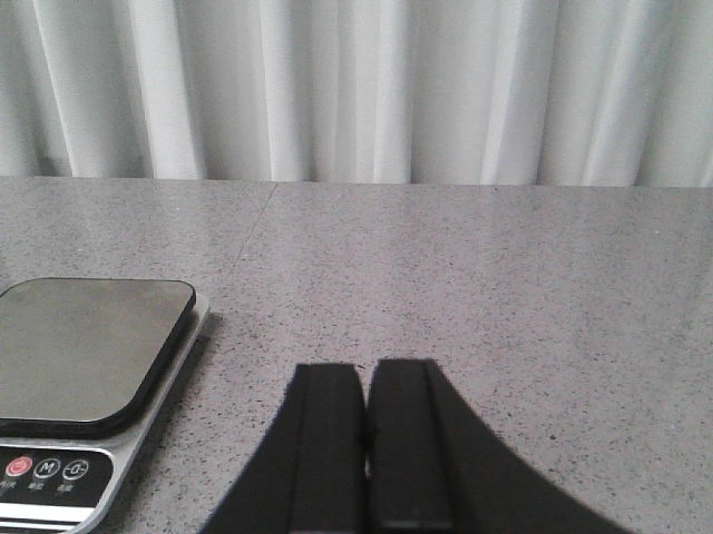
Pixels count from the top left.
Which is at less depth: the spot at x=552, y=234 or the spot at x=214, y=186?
The spot at x=552, y=234, it seems.
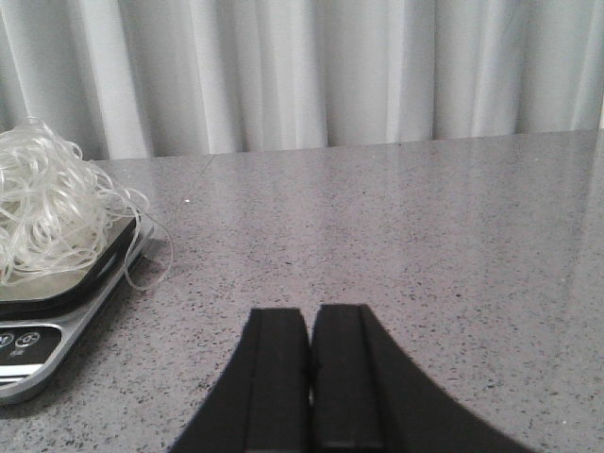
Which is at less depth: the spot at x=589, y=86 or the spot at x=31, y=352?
The spot at x=31, y=352, it seems.
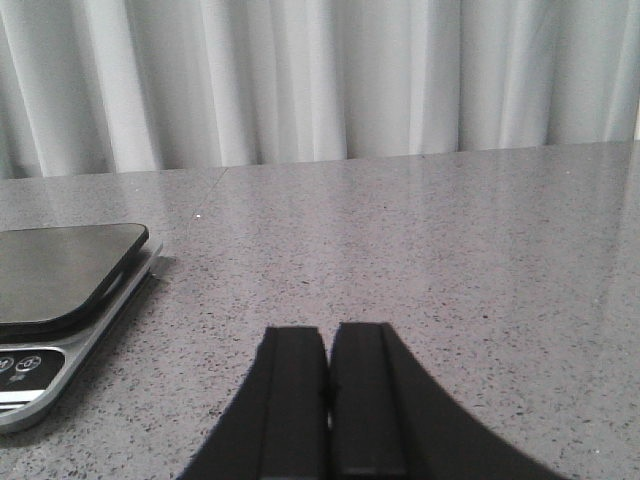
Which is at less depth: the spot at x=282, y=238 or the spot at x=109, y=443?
The spot at x=109, y=443, it seems.
